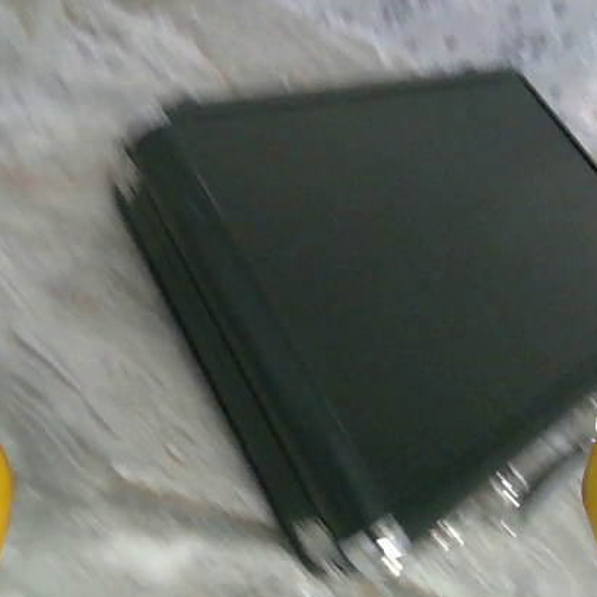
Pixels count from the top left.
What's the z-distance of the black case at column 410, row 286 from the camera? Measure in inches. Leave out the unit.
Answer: 9.9
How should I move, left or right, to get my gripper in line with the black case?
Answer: right
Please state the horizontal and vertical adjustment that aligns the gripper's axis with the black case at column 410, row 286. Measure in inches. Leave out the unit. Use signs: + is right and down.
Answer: 2.0, 1.9
